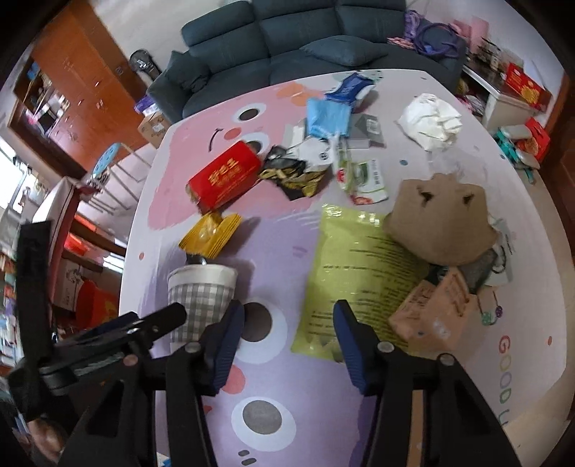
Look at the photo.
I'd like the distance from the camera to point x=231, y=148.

235 millimeters

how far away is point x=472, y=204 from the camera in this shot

122 millimeters

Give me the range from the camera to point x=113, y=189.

1634 millimeters

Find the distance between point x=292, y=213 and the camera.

241 millimeters

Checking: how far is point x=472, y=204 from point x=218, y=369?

190 millimeters

